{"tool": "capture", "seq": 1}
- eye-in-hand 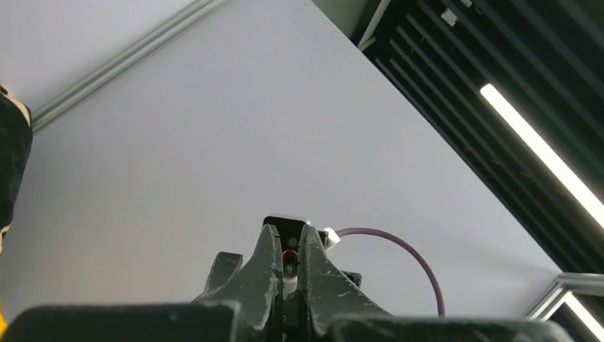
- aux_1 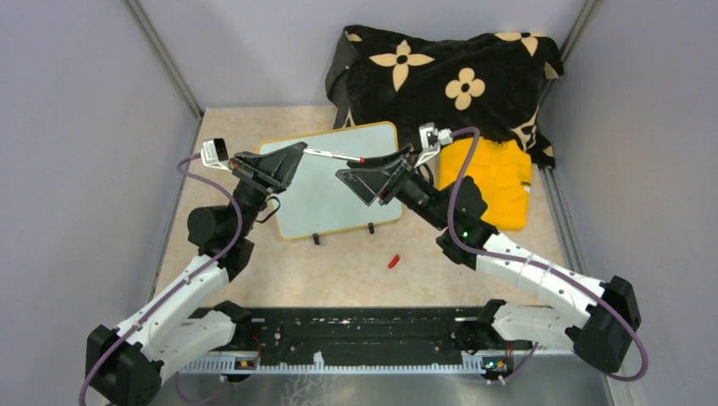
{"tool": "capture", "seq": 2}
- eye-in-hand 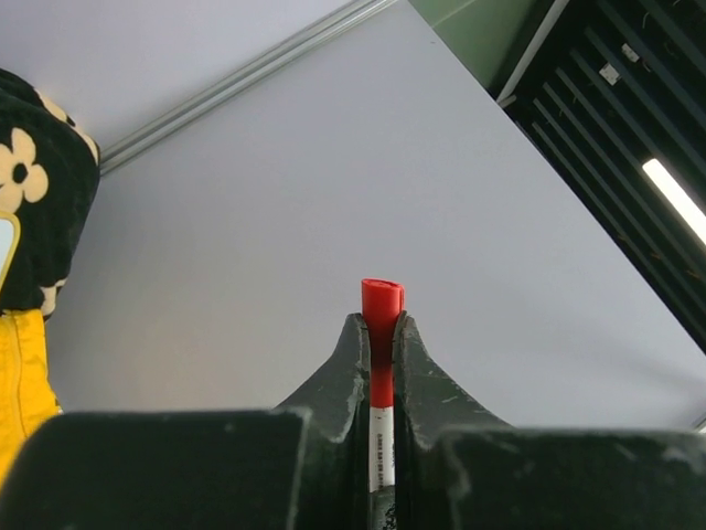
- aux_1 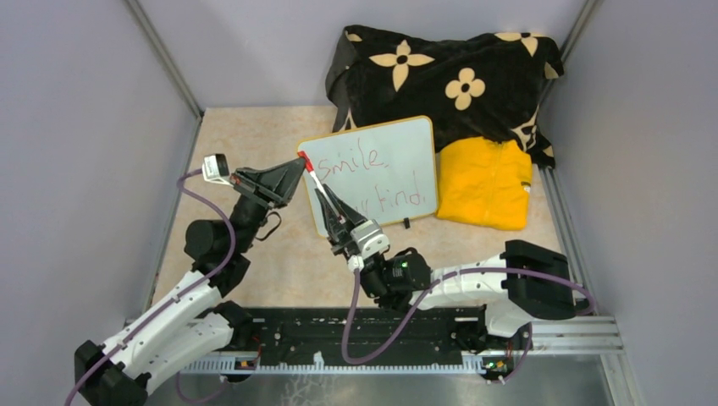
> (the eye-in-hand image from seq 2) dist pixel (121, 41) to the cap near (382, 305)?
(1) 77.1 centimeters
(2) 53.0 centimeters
1
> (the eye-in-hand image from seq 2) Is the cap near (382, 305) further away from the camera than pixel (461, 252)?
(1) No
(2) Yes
1
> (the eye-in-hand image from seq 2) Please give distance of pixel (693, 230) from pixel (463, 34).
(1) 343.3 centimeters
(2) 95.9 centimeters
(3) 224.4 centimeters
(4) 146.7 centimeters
4
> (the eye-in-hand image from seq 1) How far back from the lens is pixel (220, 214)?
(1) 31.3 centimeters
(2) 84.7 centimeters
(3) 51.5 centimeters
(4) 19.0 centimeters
2
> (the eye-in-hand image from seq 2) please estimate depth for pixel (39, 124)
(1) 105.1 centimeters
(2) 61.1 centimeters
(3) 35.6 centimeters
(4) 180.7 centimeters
2
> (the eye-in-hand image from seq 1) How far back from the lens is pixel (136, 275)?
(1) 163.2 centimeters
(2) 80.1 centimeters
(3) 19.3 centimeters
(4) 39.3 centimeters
2
